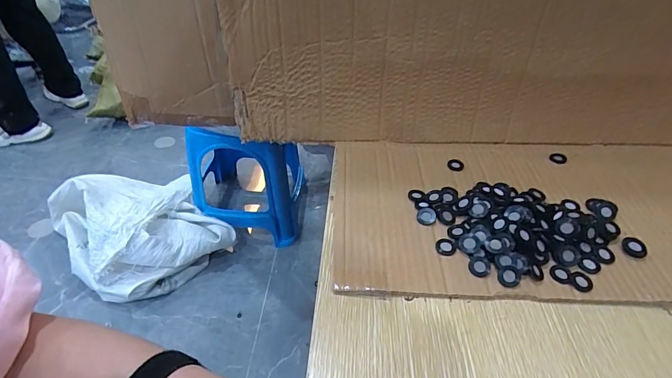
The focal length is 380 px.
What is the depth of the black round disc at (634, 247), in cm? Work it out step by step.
Edges: (622, 248), (646, 248)
Actual size ~ 2.4 cm
Apparent size = 646 - 622 = 24 px
Depth = focal length * actual size / apparent size = 380 * 2.4 / 24 = 38.0 cm
